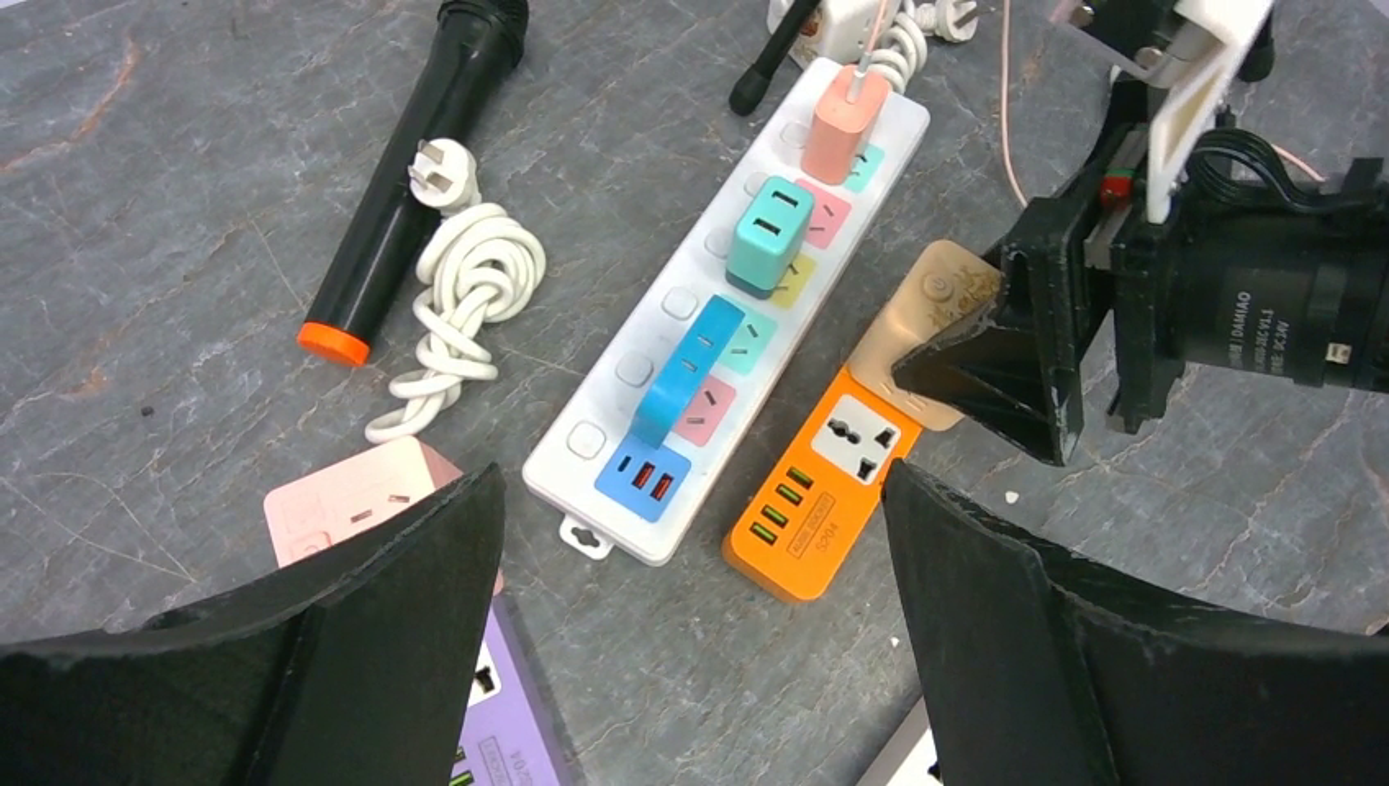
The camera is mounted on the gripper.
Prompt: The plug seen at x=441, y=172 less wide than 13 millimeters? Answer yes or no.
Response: no

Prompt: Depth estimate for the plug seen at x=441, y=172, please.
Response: It's about 350 millimeters away.

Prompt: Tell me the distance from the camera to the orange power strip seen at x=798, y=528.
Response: Roughly 322 millimeters from the viewpoint.

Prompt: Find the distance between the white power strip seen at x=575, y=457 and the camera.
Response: Somewhere near 327 millimeters.

